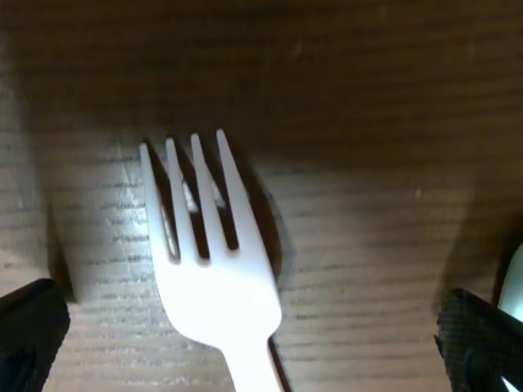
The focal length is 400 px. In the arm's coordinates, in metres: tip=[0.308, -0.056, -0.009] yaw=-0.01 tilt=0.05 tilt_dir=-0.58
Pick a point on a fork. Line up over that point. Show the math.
Fork: at (219, 290)
Going straight down, the gripper lands at: (248, 315)
Gap right in the image ≈ -0.006 m
Gap up in the image ≈ 0.009 m
Image right, in the arm's axes = (cos(yaw), sin(yaw)) = (cos(-0.01), sin(-0.01)) = (1.000, -0.010)
Image up, in the arm's axes = (-sin(yaw), cos(yaw)) = (0.010, 1.000)
Move = gap right × image right + gap up × image up = -0.006 × (1.000, -0.010) + 0.009 × (0.010, 1.000) = (-0.006, 0.009) m
Target = tip + move = (0.308, -0.056) + (-0.006, 0.009) = (0.302, -0.047) m
Distance to move = √((-0.006)² + 0.009²) = 0.011 m
Already lined up (within 0.02 m)? 0.011 < 0.02, so yes
